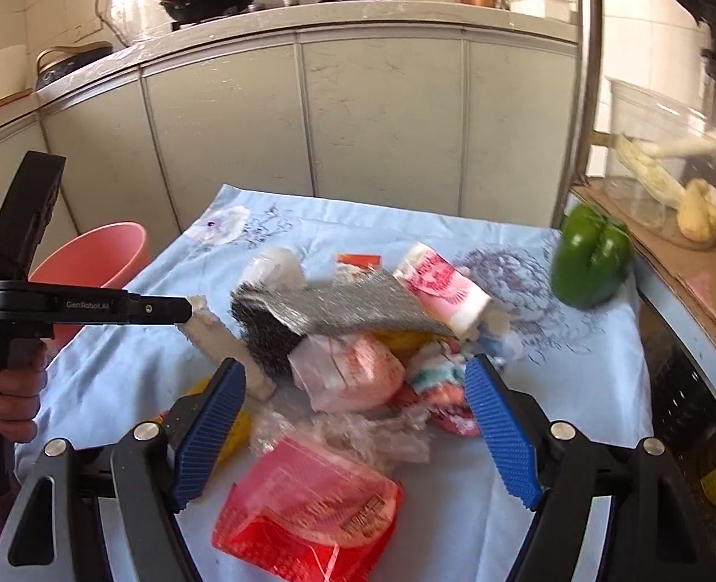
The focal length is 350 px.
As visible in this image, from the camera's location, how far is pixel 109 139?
0.686m

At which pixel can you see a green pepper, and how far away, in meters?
(589, 259), 0.239 meters

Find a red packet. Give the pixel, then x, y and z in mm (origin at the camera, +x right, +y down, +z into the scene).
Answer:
(309, 517), at (-22, 106, 138)

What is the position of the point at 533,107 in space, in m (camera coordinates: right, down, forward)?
(0.472, -0.482, 0.757)

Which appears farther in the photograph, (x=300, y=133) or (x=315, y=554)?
(x=300, y=133)

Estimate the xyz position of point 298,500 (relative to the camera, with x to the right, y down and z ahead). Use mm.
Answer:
(-28, 101, 145)

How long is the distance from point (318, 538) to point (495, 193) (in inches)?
38.21

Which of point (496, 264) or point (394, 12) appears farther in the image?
point (394, 12)

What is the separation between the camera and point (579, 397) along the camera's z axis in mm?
212

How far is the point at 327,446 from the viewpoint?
166 millimetres

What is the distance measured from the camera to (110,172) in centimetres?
74.5

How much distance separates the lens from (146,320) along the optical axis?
202 millimetres

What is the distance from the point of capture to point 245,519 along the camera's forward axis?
0.132 metres

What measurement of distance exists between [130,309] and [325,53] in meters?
0.717

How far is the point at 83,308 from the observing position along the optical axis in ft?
0.460

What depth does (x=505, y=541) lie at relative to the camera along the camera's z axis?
0.146 m

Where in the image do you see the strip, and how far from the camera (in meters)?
[226,347], 0.236 meters

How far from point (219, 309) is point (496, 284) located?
0.259 m

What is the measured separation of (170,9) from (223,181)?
0.592 meters
